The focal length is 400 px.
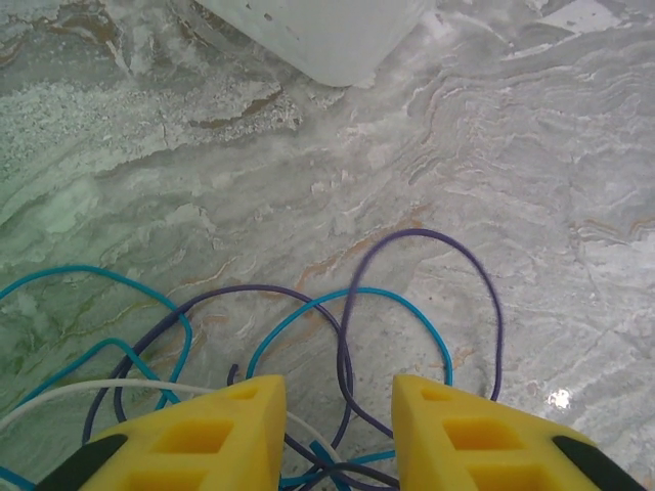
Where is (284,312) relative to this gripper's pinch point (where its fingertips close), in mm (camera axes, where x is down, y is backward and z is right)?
(-12, -45, -18)

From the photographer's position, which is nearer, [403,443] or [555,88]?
[403,443]

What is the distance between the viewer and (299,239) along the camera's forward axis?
146 millimetres

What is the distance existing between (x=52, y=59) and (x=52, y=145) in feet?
0.139

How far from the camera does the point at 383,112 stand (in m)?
0.164

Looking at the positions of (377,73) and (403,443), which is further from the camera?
(377,73)

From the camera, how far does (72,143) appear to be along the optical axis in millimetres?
155

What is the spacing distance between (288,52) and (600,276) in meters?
0.142

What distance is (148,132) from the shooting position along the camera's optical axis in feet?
0.518

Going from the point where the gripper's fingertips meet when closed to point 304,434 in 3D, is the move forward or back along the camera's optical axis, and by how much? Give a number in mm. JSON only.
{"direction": "forward", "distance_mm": 33}

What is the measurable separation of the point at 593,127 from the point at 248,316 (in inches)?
6.21

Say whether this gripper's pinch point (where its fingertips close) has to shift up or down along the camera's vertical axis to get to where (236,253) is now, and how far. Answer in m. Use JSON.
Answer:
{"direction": "up", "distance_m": 0.032}

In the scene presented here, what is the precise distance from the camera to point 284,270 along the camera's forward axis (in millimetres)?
142

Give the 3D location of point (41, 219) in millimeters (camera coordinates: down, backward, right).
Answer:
(-10, -146, -107)

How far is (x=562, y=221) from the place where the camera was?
0.151 m

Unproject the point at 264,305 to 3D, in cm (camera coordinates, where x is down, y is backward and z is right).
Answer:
(2.0, -13.8, -2.3)

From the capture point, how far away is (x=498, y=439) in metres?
0.069

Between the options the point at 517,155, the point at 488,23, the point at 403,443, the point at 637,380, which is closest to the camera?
the point at 403,443

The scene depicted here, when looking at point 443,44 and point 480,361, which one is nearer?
point 480,361

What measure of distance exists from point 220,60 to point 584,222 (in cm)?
16.0

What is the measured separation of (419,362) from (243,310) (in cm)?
6.2

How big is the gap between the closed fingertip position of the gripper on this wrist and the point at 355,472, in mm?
45

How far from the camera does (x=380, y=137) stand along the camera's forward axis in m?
0.160

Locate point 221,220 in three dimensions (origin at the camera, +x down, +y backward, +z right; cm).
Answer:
(-0.9, -14.7, -4.1)

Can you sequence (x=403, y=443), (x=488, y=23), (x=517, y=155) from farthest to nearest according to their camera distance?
1. (x=488, y=23)
2. (x=517, y=155)
3. (x=403, y=443)

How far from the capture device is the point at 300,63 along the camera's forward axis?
153mm

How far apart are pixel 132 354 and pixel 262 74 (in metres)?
0.120
